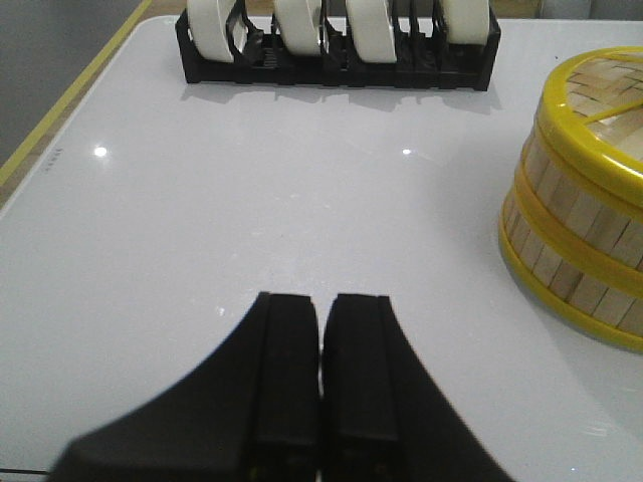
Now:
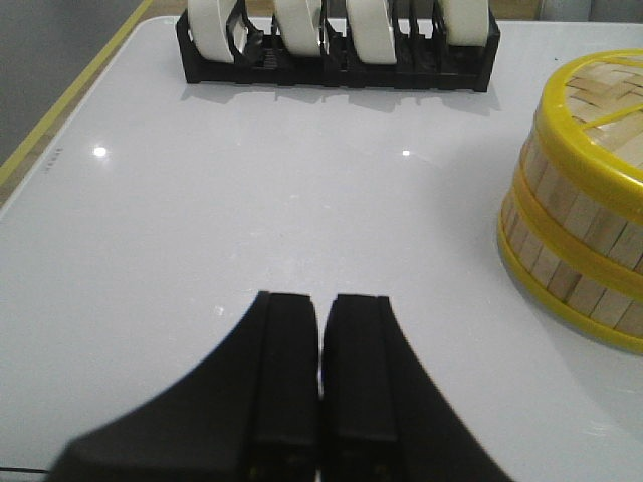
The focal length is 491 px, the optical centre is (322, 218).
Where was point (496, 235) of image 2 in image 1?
[498, 234]
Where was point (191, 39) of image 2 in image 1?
[191, 39]
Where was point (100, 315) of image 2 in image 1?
[101, 316]
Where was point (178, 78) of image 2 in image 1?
[178, 78]
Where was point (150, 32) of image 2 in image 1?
[149, 32]
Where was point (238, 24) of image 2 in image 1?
[238, 23]
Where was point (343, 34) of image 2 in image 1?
[343, 33]
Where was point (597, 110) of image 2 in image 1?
[598, 105]
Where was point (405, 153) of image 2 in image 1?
[405, 151]
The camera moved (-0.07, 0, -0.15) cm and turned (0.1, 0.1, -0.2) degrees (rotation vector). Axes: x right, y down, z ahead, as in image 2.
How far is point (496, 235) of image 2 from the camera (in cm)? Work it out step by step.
Match in image 1: (498, 234)
Lens distortion: small
Corrected for the turn = (498, 234) rotated by (-0.1, -0.1, 0.2) degrees = (497, 235)
Shift in x = 497 - 496 = 1 px, too small to triangulate
Depth ~ 46.5 cm
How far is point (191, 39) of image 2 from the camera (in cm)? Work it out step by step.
Match in image 1: (191, 39)
Lens distortion: small
Corrected for the turn = (191, 39) rotated by (-0.1, -0.1, 0.2) degrees = (191, 39)
Shift in x = 191 - 191 = 0 px, too small to triangulate
Depth ~ 64.8 cm
